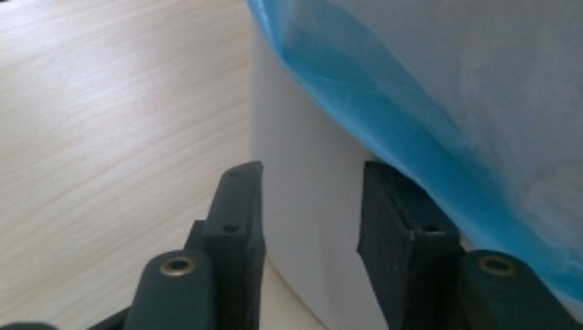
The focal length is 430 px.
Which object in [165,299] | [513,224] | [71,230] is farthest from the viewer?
[71,230]

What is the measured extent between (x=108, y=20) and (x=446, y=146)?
13.35 inches

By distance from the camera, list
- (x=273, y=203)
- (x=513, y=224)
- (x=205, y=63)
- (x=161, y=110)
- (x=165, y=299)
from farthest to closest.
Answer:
(x=205, y=63), (x=161, y=110), (x=273, y=203), (x=513, y=224), (x=165, y=299)

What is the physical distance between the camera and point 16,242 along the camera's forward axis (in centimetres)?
19.5

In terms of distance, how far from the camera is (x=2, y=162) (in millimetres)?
230

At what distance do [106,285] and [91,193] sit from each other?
0.190ft

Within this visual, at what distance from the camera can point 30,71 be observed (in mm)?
290

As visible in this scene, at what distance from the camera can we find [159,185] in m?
0.230

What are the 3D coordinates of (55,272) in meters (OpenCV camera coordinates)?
(-0.107, 0.049, 0.187)

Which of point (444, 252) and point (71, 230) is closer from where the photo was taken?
point (444, 252)

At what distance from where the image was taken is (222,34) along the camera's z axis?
0.351m

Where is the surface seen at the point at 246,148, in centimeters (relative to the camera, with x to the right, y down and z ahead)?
(-2.8, -1.0, 25.8)

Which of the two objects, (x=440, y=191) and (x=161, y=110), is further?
(x=161, y=110)

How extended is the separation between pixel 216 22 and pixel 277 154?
9.79 inches

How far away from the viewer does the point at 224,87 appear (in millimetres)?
300

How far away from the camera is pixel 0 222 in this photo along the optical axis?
0.663ft

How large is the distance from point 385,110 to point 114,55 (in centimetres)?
27.7

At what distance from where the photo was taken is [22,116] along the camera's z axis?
25.7cm

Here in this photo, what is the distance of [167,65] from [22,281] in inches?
7.16

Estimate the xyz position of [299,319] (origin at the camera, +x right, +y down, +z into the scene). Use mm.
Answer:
(3, 67, 185)

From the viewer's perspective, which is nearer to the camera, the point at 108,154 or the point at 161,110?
the point at 108,154

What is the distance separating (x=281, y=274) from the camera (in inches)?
7.63

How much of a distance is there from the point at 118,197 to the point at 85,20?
7.94 inches
